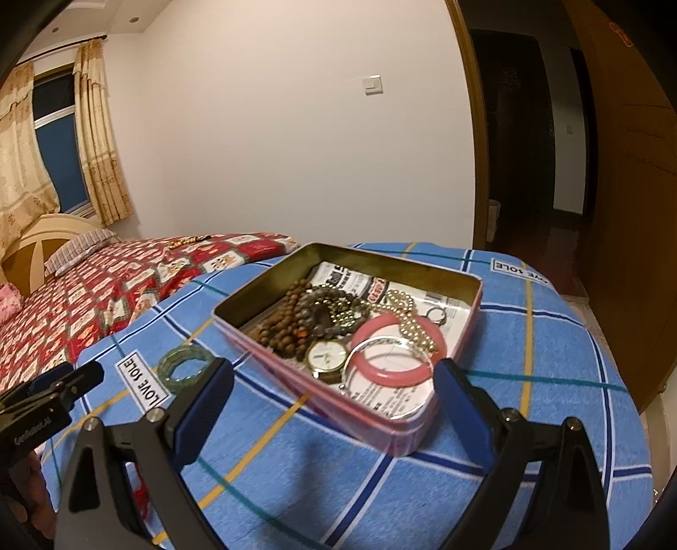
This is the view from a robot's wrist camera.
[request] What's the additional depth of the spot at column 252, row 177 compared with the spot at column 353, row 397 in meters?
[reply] 1.279 m
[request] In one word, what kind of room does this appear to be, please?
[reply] Bedroom
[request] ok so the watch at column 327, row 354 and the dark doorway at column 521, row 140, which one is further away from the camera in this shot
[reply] the dark doorway
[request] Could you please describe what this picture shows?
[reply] A gripper is held over a blue patterned cloth, facing an open container of bracelets, beads and a watch lined with newspaper, with a bed, curtains and a doorway in the background.
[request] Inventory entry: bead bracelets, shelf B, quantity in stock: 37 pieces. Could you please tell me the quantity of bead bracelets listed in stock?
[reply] 37 pieces
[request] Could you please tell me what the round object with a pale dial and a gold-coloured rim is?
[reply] It is a watch.
